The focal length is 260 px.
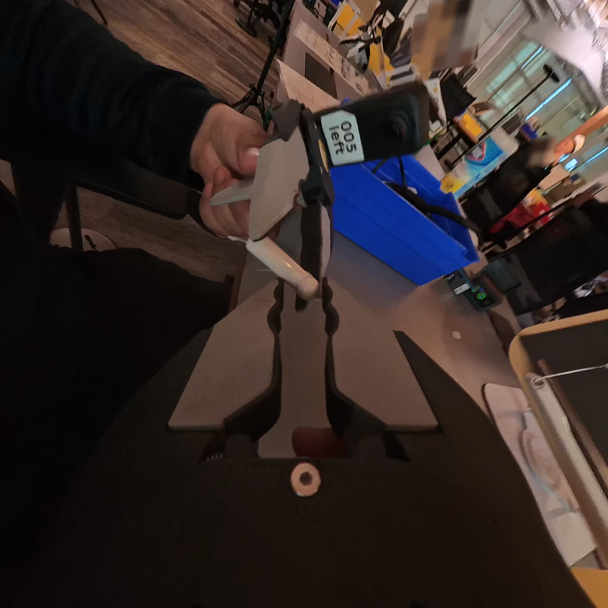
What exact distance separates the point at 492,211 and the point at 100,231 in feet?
9.144

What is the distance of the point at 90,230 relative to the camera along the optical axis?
3.065 ft

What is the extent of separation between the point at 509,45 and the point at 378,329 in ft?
25.726

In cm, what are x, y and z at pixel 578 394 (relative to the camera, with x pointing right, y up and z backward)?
(33.2, -11.0, -30.9)

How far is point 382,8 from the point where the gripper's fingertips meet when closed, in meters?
5.629

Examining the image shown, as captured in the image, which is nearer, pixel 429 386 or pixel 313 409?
pixel 429 386

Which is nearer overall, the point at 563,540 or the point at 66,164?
the point at 66,164

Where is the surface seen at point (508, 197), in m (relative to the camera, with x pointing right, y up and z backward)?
(1.710, 0.893, -2.130)

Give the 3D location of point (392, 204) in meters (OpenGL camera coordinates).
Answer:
(0.119, 0.133, -0.343)

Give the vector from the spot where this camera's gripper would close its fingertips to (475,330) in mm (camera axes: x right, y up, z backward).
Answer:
(345, -68, -362)

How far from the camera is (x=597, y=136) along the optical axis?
185.22 inches

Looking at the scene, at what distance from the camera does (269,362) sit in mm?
81

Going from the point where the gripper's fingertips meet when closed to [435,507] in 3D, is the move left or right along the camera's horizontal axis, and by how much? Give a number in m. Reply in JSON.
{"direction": "right", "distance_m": 0.024}

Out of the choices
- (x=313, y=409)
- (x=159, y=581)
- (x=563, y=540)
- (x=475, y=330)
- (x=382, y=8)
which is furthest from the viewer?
(x=382, y=8)

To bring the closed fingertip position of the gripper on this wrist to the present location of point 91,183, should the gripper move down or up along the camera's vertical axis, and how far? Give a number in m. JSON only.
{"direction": "up", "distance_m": 0.121}

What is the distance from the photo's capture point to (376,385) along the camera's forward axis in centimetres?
7.3

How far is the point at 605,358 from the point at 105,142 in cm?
61.2

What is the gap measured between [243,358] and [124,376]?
26.1 centimetres

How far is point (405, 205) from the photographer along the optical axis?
1.115 feet

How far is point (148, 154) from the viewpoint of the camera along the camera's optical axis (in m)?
0.245

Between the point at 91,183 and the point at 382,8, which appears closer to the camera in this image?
the point at 91,183

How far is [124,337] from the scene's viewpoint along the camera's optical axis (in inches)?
11.30

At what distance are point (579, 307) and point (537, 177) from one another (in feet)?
4.174

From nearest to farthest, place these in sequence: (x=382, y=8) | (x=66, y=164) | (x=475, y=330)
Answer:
(x=66, y=164)
(x=475, y=330)
(x=382, y=8)

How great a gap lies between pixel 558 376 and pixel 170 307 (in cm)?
51.4

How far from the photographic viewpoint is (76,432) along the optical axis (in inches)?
9.06

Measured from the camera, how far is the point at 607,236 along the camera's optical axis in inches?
46.86
